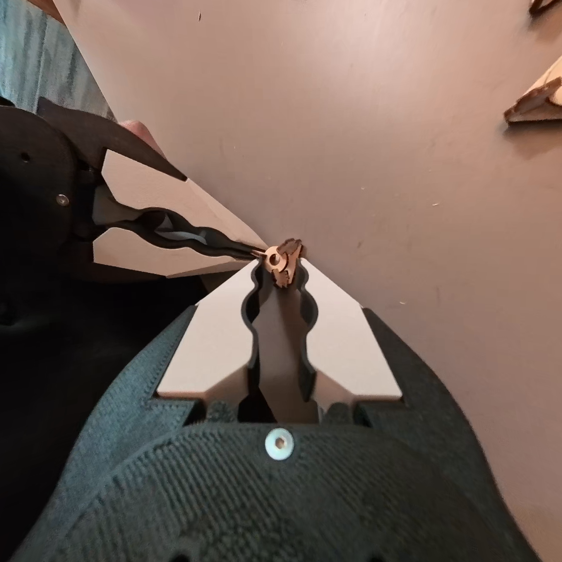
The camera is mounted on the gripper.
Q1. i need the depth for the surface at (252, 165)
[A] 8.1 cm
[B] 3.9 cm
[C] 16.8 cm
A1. [C]

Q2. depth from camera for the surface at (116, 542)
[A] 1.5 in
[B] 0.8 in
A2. [A]

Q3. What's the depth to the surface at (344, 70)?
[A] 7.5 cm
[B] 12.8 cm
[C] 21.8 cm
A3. [B]

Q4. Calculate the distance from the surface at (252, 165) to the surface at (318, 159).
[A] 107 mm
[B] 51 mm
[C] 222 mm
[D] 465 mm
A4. [B]

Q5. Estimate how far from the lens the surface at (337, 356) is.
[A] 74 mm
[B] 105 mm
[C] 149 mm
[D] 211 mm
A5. [A]

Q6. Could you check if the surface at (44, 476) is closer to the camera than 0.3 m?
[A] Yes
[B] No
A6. [A]

